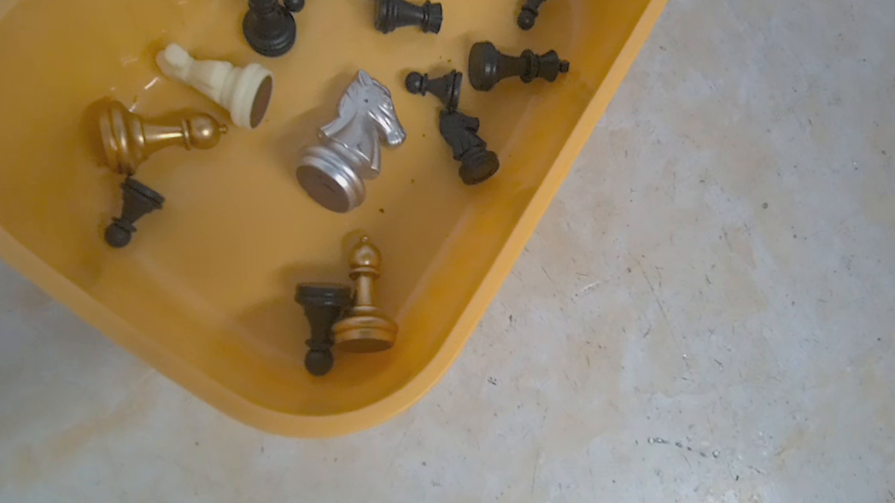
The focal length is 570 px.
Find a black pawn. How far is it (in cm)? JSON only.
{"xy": [143, 198], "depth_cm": 21.0}
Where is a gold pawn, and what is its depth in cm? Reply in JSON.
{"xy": [365, 333], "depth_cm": 20.7}
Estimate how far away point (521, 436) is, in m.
0.24
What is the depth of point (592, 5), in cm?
26.3
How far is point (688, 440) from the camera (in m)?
0.25
